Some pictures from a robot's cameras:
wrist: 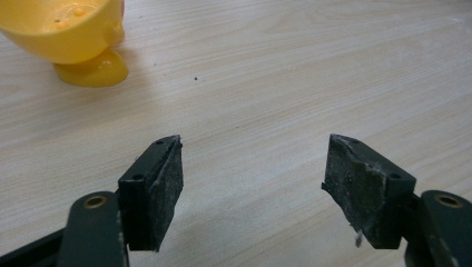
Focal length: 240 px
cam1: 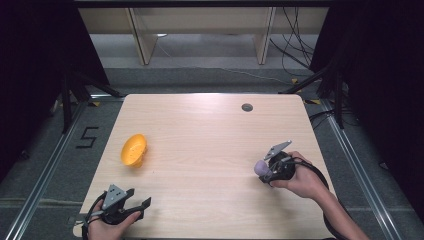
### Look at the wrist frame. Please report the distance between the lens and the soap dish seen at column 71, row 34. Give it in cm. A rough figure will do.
13 cm

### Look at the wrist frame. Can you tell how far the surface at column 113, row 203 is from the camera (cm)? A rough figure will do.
6 cm

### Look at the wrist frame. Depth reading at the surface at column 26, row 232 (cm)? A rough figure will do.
12 cm

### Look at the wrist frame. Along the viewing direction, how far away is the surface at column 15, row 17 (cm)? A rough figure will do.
15 cm

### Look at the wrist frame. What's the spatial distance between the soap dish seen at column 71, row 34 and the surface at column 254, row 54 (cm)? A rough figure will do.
14 cm

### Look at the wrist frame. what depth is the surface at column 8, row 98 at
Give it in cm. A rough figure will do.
16 cm

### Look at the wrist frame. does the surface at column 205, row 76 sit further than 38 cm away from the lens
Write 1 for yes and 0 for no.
0

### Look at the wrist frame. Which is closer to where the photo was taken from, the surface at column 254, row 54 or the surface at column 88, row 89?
the surface at column 88, row 89

